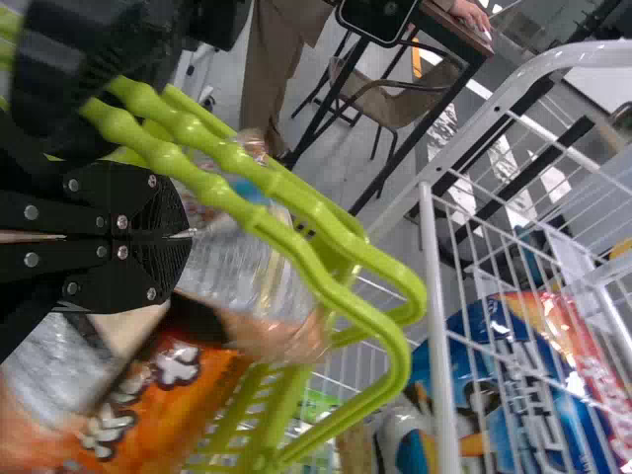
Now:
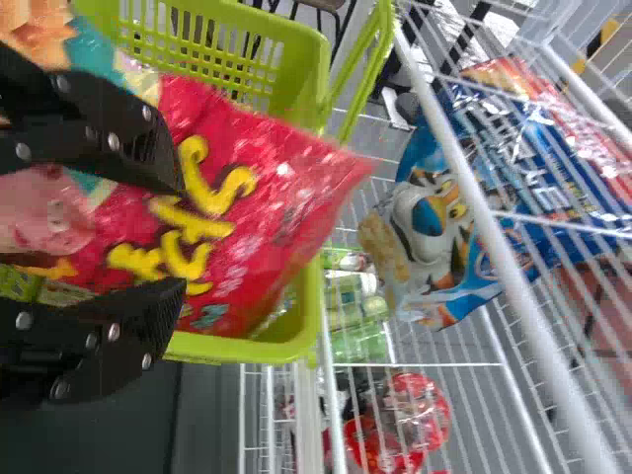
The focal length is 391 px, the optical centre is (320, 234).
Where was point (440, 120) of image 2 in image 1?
[452, 443]
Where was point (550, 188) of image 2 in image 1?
out of view
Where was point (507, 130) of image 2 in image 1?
[538, 396]
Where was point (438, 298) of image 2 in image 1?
out of view
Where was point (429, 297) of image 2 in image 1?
out of view
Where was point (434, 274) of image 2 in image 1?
out of view
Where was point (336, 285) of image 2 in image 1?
hidden
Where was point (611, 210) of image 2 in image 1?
out of view
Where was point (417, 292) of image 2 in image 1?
out of view
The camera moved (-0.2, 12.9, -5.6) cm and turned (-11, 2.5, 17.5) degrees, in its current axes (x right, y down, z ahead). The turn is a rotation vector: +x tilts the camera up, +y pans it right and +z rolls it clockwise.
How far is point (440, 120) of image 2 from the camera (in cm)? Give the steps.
Same point in image 1: (452, 443)
Lens distortion: small
Without the rotation = (452, 443) rotated by (11, -2.5, -17.5) degrees = (466, 312)
Shift in y = 312 - 120 = 192 px
Pixels from centre = 312 - 234 = 78 px
Depth = (focal length × move down - pixels from centre × move ahead) / shift = (391 × 12.9 - 78 × (-5.6)) / 192 = (5043.9 - (-436.8)) / 192 = 5480.7 / 192 = 28.5 cm
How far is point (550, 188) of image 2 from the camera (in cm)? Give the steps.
Same point in image 1: out of view, so can't triangulate
Depth ≈ 38.3 cm
